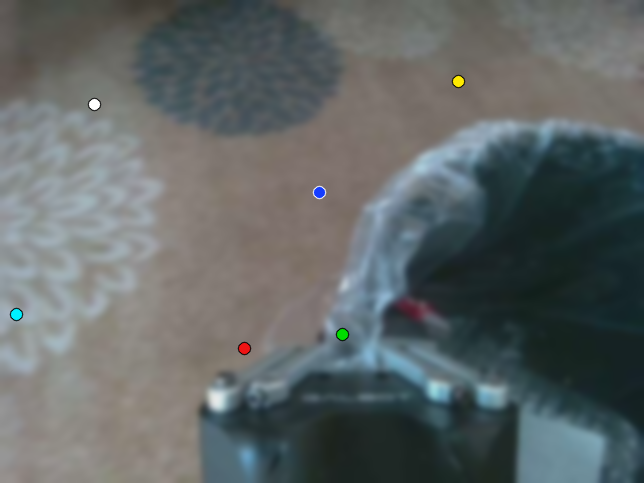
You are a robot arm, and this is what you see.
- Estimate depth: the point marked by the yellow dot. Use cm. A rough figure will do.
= 76
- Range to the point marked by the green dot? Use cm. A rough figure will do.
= 15
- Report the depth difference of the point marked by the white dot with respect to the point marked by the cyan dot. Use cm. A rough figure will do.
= 16
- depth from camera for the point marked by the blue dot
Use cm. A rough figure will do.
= 60
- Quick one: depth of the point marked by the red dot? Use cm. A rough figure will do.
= 48
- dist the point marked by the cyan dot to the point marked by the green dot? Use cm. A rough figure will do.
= 50
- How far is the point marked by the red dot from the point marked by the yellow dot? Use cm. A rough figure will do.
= 63
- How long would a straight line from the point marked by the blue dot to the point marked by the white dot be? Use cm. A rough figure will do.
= 39
